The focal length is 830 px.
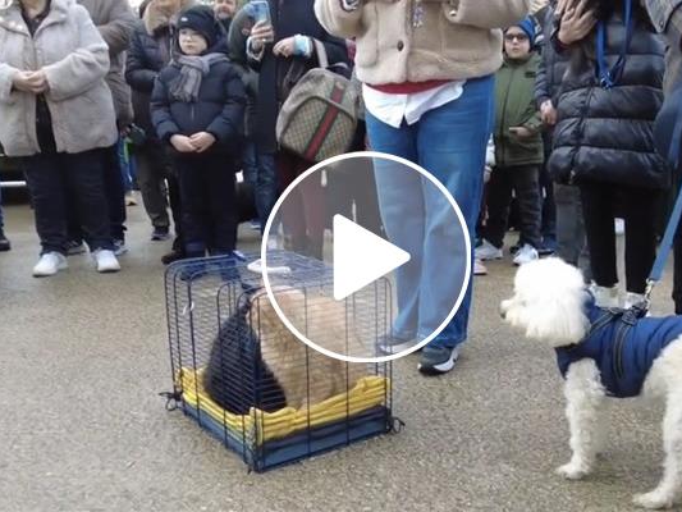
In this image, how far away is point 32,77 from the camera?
17.4 ft

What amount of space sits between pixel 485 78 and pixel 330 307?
1.25m

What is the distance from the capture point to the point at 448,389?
3.36 metres

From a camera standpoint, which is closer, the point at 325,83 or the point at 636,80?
the point at 636,80

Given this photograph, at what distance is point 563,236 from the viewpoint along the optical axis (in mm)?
4958

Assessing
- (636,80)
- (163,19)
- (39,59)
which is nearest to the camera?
(636,80)

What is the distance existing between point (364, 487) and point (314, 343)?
18.9 inches

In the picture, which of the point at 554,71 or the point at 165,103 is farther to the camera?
the point at 165,103

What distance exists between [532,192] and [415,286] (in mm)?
2925

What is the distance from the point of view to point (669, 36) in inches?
113

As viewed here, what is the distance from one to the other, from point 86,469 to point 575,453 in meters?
1.58

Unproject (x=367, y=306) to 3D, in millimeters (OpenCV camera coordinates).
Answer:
(98, 184, 3002)

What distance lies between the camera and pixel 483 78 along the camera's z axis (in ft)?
11.0

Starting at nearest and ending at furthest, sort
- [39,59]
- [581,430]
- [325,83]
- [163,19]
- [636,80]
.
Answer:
[581,430] < [636,80] < [325,83] < [39,59] < [163,19]

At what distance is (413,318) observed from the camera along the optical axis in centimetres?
326

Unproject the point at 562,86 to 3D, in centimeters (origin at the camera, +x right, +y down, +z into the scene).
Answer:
(98, -75, 362)

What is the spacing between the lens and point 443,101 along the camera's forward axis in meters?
3.29

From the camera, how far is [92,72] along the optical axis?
5.49 meters

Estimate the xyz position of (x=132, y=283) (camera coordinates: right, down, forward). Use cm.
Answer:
(-135, 18, 541)

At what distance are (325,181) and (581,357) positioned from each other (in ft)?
3.31

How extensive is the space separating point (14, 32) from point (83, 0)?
41.4 inches

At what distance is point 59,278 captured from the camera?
5.58 metres
